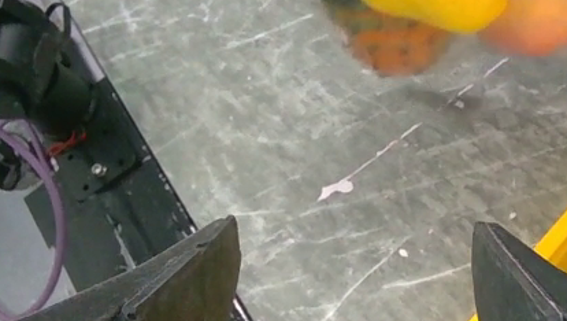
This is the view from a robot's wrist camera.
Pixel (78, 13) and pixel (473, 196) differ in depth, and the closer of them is pixel (473, 196).
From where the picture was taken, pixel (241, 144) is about 57.5 centimeters away.
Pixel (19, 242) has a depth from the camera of 60.9 centimeters.
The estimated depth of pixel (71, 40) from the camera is 68.9 centimeters.
